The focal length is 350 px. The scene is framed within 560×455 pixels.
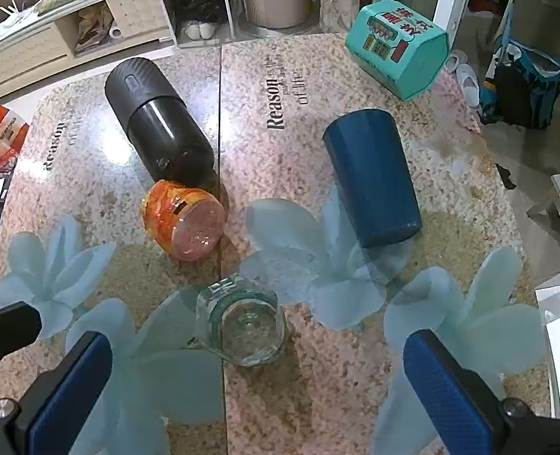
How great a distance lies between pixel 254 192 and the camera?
36.9 cm

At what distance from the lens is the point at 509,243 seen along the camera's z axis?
0.33 metres

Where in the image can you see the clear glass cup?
(244, 329)

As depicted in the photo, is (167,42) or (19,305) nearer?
(19,305)

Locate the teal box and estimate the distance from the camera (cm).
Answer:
(395, 48), 34.2 cm

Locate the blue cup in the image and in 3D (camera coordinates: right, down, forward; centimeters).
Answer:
[370,177], at (8.0, -4.4, 30.0)

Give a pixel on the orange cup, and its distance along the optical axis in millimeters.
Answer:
[182,217], 287 millimeters

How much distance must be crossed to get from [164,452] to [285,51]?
0.52 metres

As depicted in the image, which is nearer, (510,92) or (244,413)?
(244,413)

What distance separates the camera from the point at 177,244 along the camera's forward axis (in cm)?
29.4

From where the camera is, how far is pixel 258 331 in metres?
0.30

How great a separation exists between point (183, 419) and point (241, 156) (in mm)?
282

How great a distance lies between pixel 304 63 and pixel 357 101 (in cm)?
10.0

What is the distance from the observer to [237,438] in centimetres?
26.9

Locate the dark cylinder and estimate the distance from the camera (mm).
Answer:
(158, 126), 328 mm

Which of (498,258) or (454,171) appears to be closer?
(498,258)

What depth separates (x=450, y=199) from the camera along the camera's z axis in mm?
353

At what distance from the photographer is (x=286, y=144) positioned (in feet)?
1.29

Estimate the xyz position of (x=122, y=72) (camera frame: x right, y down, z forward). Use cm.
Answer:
(-18.5, -18.7, 35.8)

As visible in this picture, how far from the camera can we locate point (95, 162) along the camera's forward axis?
40.4cm

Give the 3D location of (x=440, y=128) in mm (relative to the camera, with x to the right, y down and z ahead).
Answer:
(201, -122, 392)

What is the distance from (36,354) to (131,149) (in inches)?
10.83

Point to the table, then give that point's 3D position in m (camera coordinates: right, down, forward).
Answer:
[364, 442], at (0.077, 0.188, 0.261)
